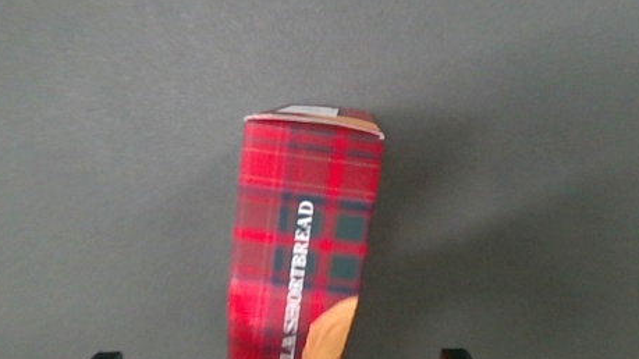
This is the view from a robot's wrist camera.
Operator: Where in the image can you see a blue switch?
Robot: Not found
Operator: Where in the image do you see the red cookie box, and how far from the camera (in cm)?
Robot: (302, 320), 15.6 cm
